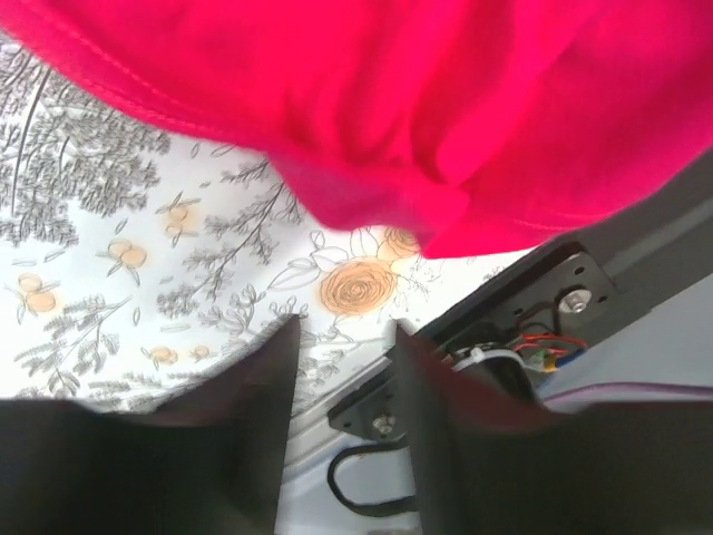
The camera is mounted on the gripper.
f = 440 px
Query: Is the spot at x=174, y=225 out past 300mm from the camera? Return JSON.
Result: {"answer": false}
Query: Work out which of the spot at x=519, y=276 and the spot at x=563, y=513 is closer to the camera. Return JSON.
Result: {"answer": "spot at x=563, y=513"}
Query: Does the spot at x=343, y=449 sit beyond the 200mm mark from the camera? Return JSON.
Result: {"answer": true}
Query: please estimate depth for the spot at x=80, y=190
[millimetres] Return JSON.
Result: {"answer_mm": 157}
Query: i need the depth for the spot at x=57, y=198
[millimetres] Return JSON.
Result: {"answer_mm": 158}
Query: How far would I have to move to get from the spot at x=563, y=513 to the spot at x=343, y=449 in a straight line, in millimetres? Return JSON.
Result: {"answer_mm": 325}
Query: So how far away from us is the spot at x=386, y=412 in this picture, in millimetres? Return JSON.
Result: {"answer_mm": 119}
